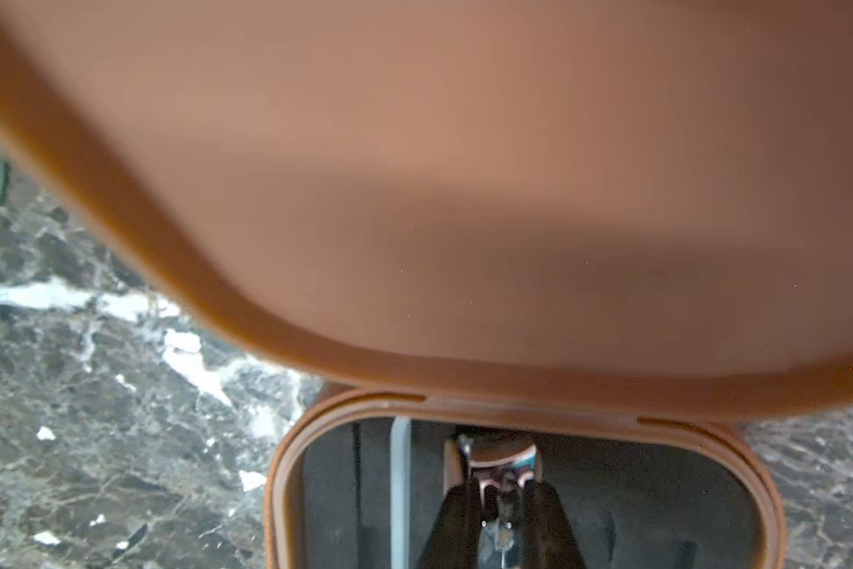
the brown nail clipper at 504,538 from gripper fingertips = 0.8 in
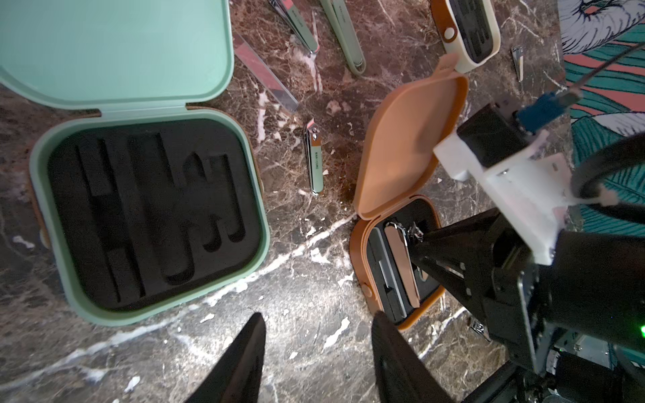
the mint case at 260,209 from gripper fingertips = 3.4 in
